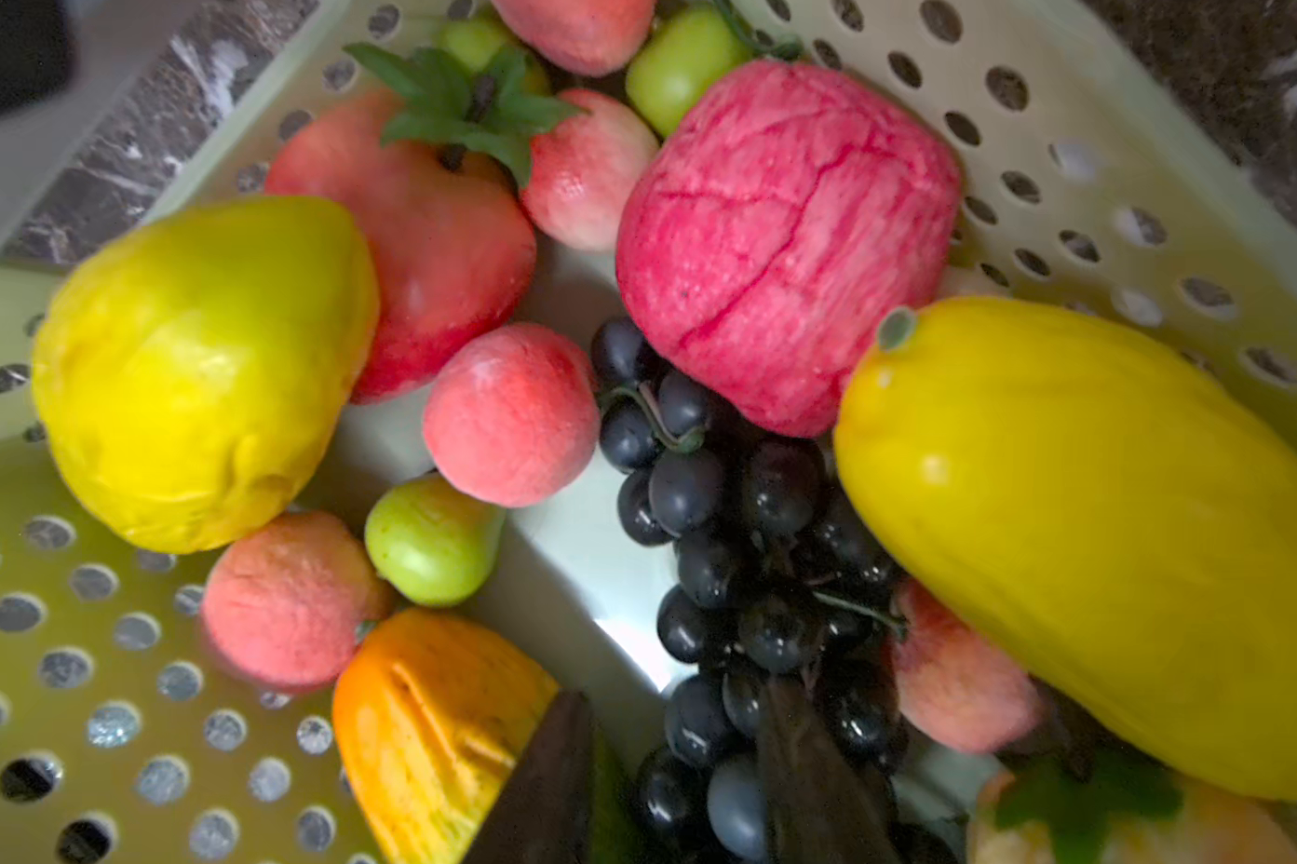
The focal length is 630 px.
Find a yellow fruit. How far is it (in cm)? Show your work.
Location: (1060, 474)
Endpoints: (1039, 676), (1246, 410)
Size in pixels = √((1246 − 1039)² + (676 − 410)²) = 337 px
Real size ≈ 4.6 cm
Depth = focal length × real size / size in pixels = 630 × 4.6 / 337 = 8.6 cm
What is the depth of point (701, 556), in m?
0.133
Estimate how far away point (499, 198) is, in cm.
14.0
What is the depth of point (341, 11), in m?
0.128
